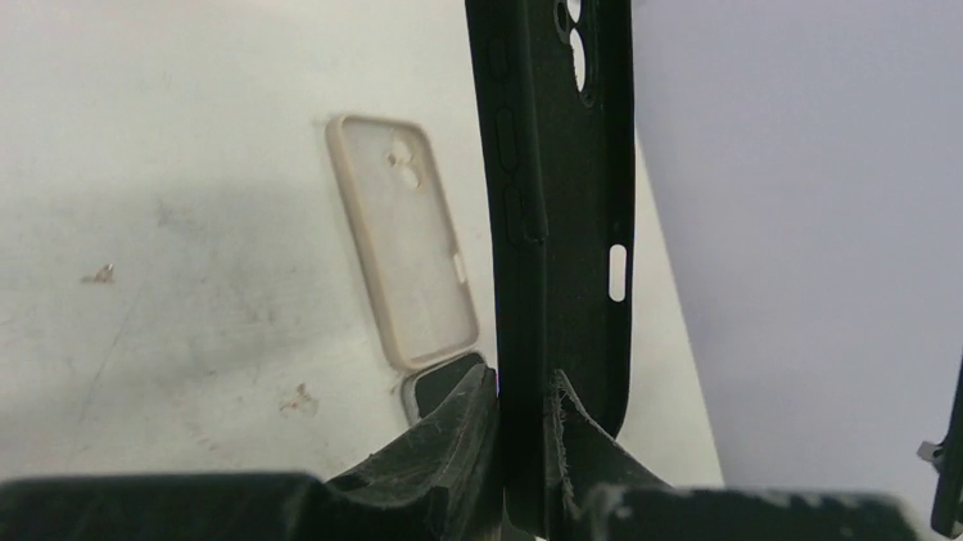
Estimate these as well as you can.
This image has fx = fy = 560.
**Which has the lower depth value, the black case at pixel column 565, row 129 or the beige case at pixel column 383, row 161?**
The black case, by the look of it.

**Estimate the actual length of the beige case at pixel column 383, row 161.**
around 15.3 cm

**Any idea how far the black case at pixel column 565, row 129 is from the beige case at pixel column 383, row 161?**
It's about 23.1 cm.

